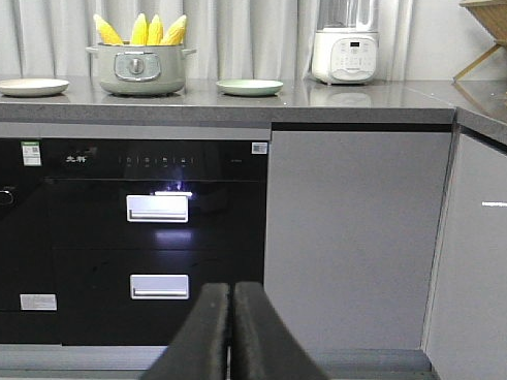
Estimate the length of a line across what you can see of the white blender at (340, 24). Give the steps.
Physical span ≈ 20.8 cm
Edge pixels: (318, 23), (377, 26)
Span in pixels = √((377 − 318)² + (26 − 23)²) = 59 px
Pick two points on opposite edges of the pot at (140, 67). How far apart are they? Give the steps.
Physical span ≈ 12.4 cm
Edge pixels: (140, 94), (141, 46)
Span in pixels = √((141 − 140)² + (94 − 46)²) = 48 px
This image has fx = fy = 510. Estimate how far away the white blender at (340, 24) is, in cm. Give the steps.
Distance from the camera = focal length × physical span ÷ span in pixels = 510 × 20.8 ÷ 59 = 179.8 cm
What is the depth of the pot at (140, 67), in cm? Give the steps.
Distance from the camera = focal length × physical span ÷ span in pixels = 510 × 12.4 ÷ 48 = 131.8 cm
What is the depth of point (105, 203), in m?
1.369
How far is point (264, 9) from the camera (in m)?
1.811
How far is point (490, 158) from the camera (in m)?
1.120
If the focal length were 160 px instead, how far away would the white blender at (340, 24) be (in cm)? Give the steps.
Distance from the camera = focal length × physical span ÷ span in pixels = 160 × 20.8 ÷ 59 = 56.4 cm
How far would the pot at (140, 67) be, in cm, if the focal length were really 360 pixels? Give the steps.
Distance from the camera = focal length × physical span ÷ span in pixels = 360 × 12.4 ÷ 48 = 93.0 cm
